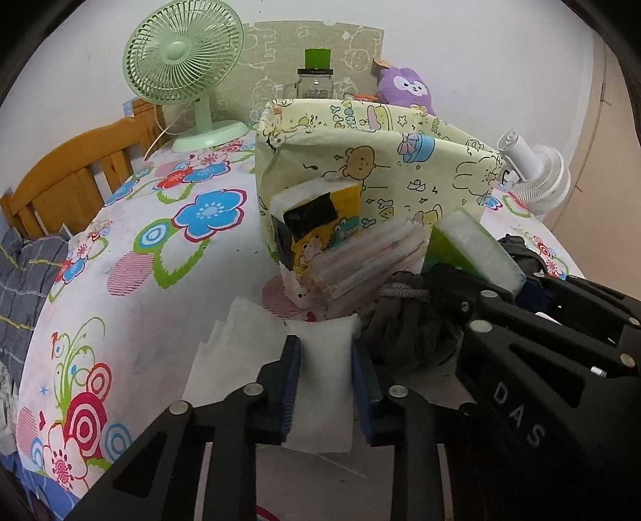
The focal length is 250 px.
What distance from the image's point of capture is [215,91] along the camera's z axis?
43.0 cm

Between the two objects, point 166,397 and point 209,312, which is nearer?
point 166,397

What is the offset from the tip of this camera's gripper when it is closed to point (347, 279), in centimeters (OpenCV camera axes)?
(1.4, -3.5, 1.0)

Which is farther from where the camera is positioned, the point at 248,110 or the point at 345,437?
the point at 248,110

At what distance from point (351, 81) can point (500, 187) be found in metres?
0.44

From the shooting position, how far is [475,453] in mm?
48

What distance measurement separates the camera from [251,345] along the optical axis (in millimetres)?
129

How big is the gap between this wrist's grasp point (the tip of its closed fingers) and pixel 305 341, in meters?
0.01

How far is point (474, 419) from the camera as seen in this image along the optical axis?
0.192 ft

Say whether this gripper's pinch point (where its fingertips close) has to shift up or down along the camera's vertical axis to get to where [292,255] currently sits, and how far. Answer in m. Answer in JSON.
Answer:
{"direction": "up", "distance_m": 0.048}

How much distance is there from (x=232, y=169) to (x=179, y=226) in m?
0.14

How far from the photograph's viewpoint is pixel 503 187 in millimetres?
347

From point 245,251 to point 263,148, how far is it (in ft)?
0.31

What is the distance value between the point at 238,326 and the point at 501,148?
834mm

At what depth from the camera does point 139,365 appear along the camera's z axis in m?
0.12

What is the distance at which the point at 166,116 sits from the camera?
43.1 centimetres

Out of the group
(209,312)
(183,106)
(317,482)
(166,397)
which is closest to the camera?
(317,482)

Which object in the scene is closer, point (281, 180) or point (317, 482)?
point (317, 482)

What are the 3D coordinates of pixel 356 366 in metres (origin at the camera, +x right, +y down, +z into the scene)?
(0.014, 0.037, 0.100)

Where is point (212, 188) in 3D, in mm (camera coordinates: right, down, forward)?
(-138, -115, 270)

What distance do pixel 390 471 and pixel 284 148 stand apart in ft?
0.60

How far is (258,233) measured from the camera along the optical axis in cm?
21.3

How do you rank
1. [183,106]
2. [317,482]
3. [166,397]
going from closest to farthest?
[317,482], [166,397], [183,106]

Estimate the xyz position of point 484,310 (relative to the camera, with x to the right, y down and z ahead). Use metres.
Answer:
(0.058, 0.011, 0.074)

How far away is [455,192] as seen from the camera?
0.554ft

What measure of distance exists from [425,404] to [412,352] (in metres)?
0.05

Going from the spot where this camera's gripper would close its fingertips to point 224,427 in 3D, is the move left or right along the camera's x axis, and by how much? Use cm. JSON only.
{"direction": "left", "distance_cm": 2.8}
